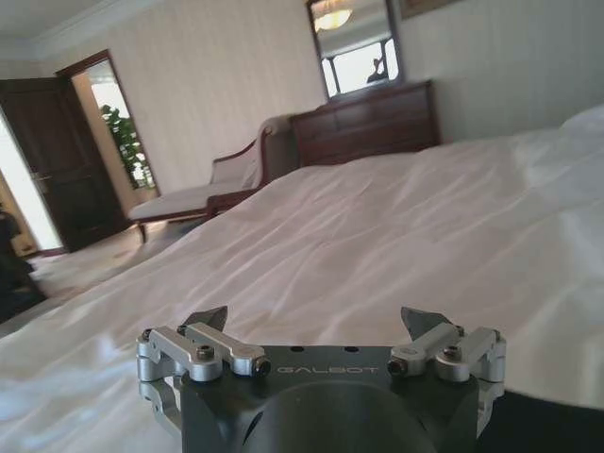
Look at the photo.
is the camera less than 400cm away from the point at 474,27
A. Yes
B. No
A.
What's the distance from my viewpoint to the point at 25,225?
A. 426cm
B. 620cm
A.
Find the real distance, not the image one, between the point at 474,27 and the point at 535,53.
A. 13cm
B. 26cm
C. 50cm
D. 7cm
C.
